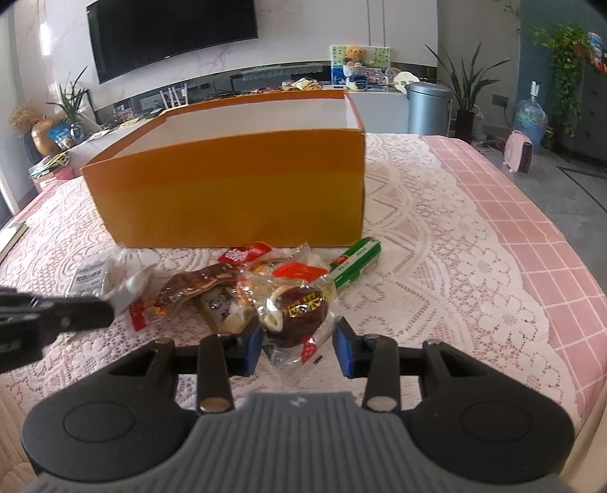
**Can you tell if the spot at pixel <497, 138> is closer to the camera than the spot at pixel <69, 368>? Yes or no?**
no

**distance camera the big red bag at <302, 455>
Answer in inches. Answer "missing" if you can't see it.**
missing

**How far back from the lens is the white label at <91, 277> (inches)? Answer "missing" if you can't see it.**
approx. 9.7 inches

